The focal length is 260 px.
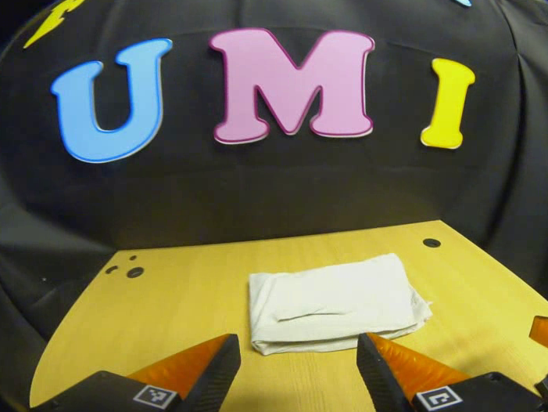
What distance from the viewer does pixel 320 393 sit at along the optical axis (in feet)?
0.858

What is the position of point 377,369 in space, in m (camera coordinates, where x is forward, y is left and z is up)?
(0.087, -0.047, -0.087)

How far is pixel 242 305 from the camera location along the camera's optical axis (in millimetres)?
481

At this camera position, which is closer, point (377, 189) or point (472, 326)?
point (472, 326)

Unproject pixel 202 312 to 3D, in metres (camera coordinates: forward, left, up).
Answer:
(0.465, 0.155, -0.245)

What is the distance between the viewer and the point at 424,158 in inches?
23.17

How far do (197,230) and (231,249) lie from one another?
4.67 inches

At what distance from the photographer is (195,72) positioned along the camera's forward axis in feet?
1.476

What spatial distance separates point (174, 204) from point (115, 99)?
344mm

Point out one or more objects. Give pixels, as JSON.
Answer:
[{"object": "white cotton trousers", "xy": [335, 301]}]

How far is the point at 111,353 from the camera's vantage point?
336 millimetres

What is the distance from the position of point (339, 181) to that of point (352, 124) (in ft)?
0.549

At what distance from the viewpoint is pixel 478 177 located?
0.620 m

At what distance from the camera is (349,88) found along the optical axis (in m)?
0.489

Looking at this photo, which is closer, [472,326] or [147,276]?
[472,326]

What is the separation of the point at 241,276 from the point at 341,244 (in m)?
0.295

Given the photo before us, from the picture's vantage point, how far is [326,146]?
1.848 ft

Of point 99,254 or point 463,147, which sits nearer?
point 463,147
